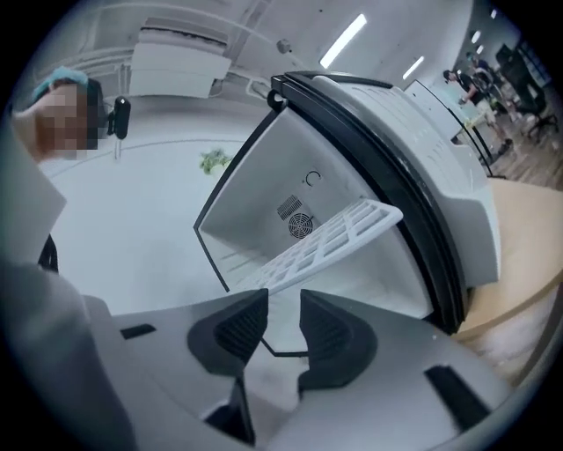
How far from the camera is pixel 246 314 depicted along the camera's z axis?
0.073 meters

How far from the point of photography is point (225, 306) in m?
0.069

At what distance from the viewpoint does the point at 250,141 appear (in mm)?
217

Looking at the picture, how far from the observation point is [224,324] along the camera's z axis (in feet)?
0.183

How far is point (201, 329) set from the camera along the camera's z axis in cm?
4.7

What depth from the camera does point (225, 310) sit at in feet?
0.214

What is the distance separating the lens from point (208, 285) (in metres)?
0.285

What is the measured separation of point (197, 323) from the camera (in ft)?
0.163
